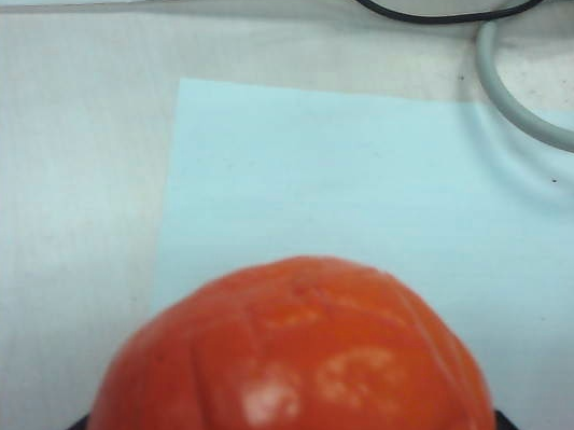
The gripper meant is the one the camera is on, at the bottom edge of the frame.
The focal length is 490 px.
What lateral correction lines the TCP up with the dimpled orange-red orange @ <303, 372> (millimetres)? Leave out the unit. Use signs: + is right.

4

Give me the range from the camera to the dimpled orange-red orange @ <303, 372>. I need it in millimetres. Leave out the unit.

67

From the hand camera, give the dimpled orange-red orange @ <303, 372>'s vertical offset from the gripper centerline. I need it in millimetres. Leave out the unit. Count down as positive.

-30

